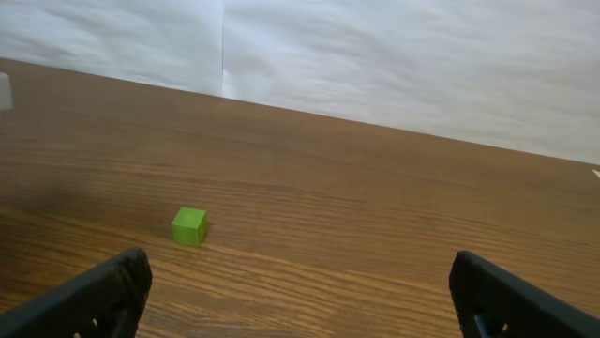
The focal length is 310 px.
Relative to where the hand is now, is the green cube left or right?

To line up with the green cube, the gripper must shift left.

What's the distance from my viewpoint to the green cube?

Measured from the camera, the green cube is 12.1 inches away.

